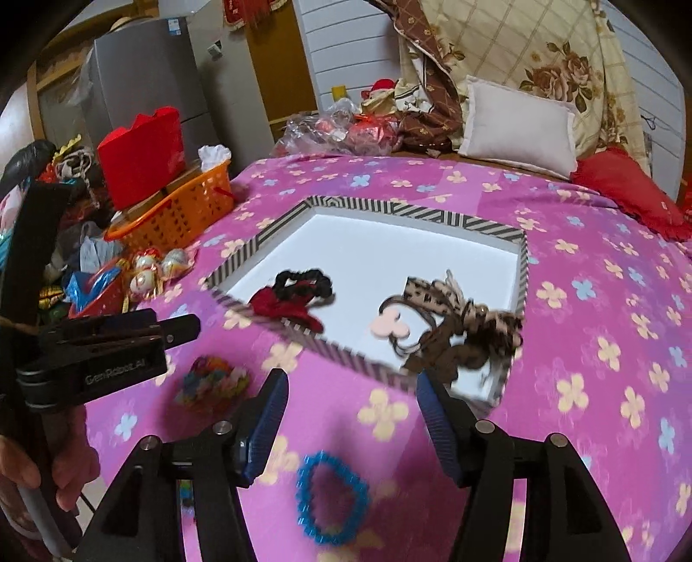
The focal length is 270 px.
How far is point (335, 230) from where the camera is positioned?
1.242 feet

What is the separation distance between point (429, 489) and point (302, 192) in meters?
0.56

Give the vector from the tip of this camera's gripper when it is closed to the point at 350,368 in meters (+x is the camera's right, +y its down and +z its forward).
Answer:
(0.001, 0.015, 0.091)

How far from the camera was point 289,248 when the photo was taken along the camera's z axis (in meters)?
0.37

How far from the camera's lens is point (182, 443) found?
0.221ft

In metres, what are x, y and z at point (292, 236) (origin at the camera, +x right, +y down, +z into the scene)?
(-0.085, -0.108, 0.390)

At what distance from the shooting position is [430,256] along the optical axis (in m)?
0.30

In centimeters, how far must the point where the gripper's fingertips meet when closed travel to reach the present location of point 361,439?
7.6

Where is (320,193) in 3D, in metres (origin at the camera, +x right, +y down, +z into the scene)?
(-0.056, -0.231, 0.506)

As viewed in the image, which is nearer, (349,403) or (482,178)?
(349,403)

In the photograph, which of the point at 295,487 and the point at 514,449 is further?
the point at 295,487

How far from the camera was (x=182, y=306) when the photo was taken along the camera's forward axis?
328 millimetres

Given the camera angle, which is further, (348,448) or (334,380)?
(334,380)

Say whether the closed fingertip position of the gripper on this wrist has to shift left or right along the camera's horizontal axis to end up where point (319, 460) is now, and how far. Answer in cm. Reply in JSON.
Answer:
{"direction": "left", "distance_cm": 2.1}

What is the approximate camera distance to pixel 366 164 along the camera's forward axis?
61.2cm

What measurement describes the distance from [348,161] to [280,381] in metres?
0.70

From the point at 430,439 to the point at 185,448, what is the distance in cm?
15.8

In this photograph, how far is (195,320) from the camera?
169 mm

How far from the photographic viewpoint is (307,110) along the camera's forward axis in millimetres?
1031

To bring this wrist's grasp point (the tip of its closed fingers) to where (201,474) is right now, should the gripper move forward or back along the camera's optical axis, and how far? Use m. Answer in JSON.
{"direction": "back", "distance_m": 0.076}

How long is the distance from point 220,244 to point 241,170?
1.37 m

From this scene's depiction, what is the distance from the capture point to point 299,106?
102.6 cm

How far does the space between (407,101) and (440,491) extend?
103.1 cm

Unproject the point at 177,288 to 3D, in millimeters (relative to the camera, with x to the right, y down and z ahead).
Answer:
(-273, -31, 365)

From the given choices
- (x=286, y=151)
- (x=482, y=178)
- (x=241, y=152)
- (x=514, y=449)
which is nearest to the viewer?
(x=514, y=449)

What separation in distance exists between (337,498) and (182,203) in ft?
1.80

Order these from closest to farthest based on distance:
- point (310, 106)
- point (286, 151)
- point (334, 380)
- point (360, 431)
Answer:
1. point (360, 431)
2. point (334, 380)
3. point (286, 151)
4. point (310, 106)
